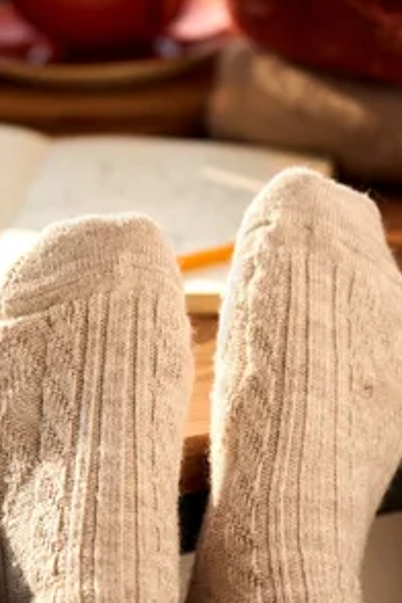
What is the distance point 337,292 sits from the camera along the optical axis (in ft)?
2.96

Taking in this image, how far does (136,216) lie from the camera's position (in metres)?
0.89

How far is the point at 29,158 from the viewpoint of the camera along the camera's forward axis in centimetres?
116

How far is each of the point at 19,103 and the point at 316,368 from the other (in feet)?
1.38

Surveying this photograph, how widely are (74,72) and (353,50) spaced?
0.72 ft

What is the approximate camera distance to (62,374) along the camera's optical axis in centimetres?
86

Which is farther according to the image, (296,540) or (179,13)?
(179,13)

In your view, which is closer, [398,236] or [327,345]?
[327,345]

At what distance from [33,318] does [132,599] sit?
17 cm

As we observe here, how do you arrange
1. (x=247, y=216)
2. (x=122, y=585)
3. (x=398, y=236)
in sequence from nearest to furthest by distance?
1. (x=122, y=585)
2. (x=247, y=216)
3. (x=398, y=236)

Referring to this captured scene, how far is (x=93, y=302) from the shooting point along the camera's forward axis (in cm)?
87

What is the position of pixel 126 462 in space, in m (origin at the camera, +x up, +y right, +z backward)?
(-0.07, -0.03, -0.82)

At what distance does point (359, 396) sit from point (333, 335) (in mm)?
34

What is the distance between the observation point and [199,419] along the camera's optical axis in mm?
918

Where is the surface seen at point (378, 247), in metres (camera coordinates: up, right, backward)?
(0.03, 0.09, -0.93)

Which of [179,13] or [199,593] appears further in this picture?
[179,13]

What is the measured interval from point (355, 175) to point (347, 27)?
10 centimetres

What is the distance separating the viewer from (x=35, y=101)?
1232 millimetres

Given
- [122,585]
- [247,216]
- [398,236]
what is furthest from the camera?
[398,236]

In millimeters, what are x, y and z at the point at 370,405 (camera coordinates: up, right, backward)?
(-52, 85, -895)

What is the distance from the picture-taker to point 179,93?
123 centimetres

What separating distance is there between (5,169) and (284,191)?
28 centimetres

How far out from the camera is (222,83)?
1.19 metres
